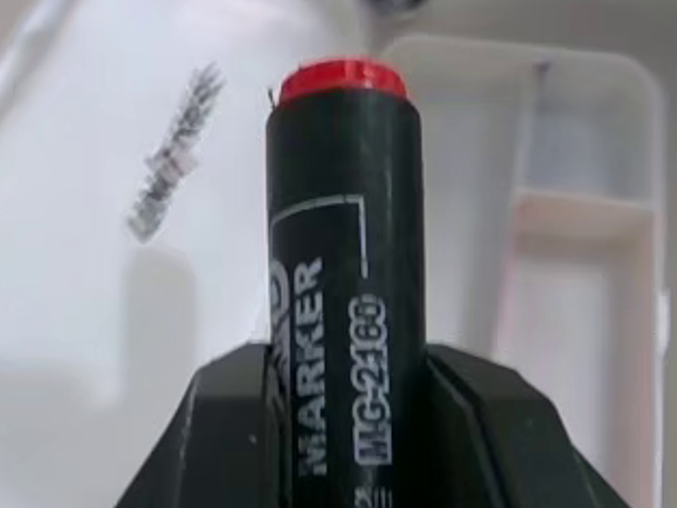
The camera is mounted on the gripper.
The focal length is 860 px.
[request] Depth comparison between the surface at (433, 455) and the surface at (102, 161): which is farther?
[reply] surface at (102, 161)
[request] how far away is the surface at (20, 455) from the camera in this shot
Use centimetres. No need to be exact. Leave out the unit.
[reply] 15
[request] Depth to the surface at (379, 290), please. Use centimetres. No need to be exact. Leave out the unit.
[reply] 9
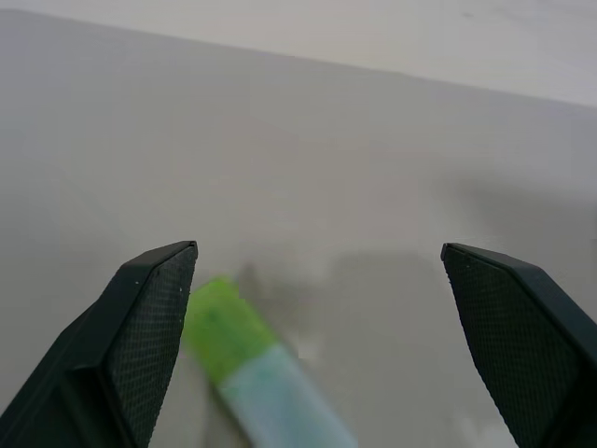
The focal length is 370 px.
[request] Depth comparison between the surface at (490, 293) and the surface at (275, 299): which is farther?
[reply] surface at (275, 299)
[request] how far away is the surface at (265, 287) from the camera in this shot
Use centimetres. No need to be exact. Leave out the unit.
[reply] 15
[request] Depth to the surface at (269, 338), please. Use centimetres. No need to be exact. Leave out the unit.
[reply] 14
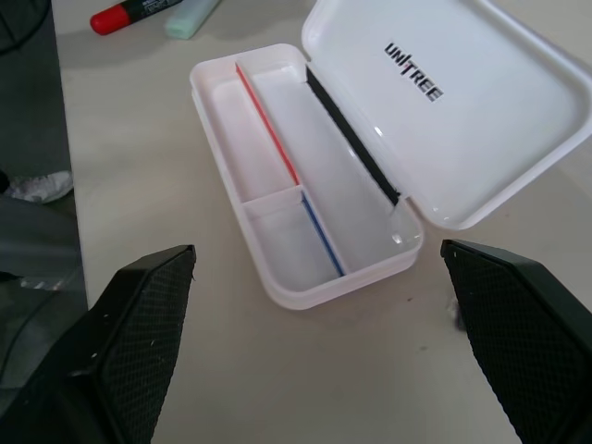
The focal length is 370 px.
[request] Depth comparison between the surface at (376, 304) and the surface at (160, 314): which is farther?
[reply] surface at (376, 304)
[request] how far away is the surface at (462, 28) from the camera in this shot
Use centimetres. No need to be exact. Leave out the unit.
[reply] 18
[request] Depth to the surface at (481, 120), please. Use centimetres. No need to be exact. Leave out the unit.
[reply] 17
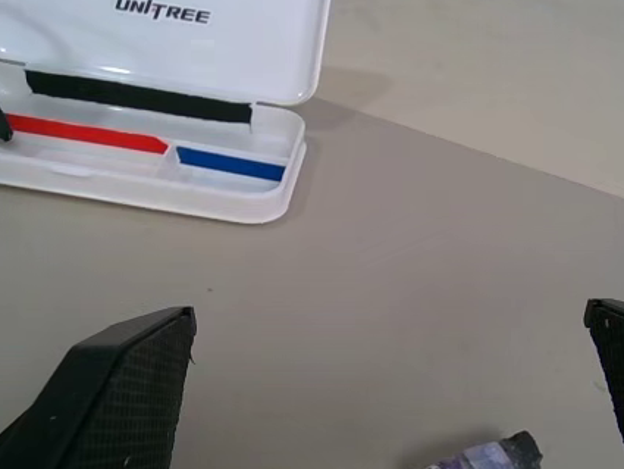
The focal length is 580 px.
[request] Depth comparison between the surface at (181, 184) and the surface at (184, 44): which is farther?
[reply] surface at (184, 44)
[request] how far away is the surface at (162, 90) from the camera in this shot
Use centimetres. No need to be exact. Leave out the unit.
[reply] 33
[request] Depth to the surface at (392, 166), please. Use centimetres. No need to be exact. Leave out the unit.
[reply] 32
